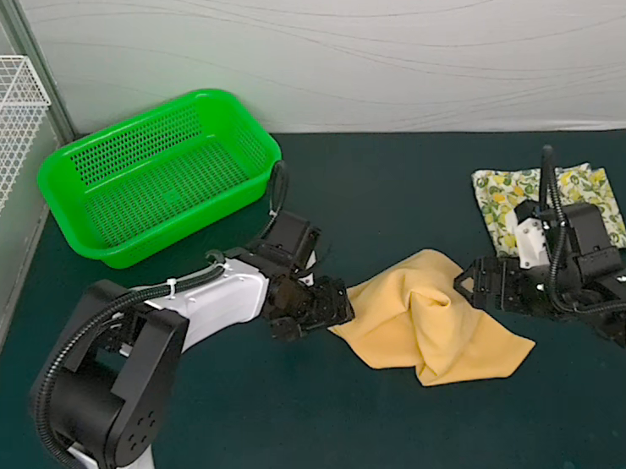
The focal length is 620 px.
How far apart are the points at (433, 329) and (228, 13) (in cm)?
62.7
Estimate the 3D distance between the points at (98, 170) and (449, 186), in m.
0.652
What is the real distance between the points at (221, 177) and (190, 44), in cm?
24.7
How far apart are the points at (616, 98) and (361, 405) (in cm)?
77.9
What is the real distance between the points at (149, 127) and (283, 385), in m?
0.546
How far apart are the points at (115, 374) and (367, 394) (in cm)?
46.8
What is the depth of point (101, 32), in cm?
108.2
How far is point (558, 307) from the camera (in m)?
0.656
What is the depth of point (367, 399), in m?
0.900
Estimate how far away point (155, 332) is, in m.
0.496
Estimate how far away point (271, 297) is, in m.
0.715
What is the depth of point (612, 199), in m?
1.126
